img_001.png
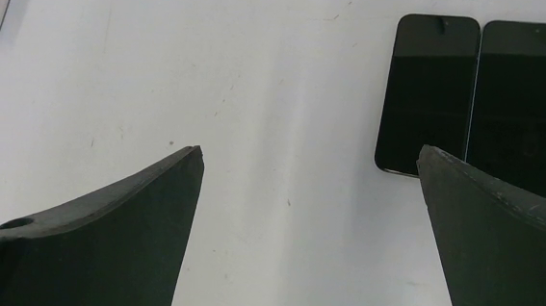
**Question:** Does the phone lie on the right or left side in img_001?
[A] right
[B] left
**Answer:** A

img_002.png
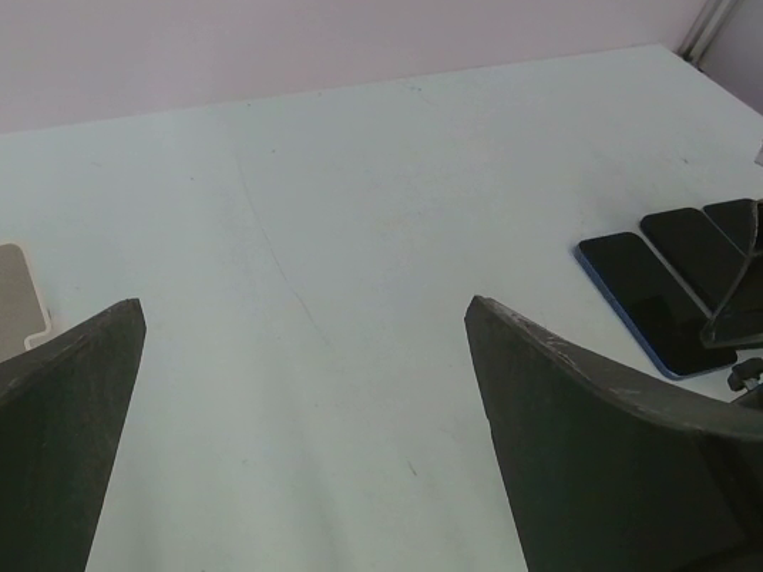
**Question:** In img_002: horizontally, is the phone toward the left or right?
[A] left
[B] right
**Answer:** B

